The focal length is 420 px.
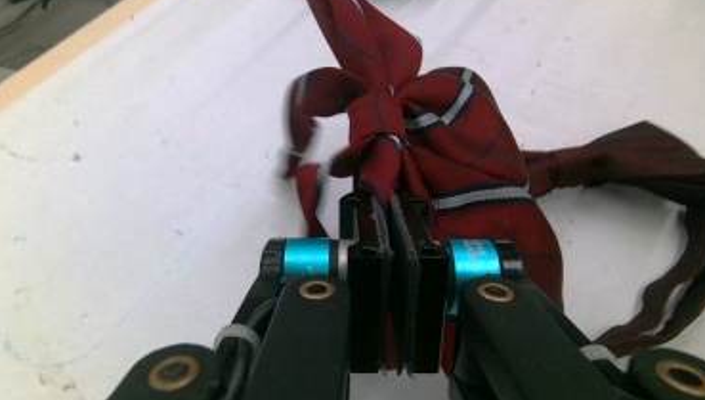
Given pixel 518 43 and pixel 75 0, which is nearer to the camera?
pixel 518 43

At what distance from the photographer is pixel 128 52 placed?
0.312m

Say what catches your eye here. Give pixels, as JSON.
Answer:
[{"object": "bow tie", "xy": [432, 148]}]

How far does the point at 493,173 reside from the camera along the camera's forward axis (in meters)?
0.144

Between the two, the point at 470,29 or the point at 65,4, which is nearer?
the point at 470,29

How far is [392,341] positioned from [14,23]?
6.772 feet

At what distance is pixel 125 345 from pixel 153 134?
0.133 meters

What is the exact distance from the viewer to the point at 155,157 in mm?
252

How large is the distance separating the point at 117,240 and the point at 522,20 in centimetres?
29.1

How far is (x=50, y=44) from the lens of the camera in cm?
143.6

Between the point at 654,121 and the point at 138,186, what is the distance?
11.57 inches

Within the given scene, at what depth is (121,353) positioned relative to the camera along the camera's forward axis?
7.40 inches

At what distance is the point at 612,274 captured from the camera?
0.614 feet

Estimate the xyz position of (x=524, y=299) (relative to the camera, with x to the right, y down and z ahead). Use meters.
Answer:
(0.029, 0.017, 0.070)

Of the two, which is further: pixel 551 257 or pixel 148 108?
pixel 148 108

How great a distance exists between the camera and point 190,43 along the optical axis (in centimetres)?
31.0

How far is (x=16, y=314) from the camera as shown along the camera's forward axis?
203mm

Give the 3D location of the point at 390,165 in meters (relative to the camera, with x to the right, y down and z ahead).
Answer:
(0.011, -0.010, 0.122)
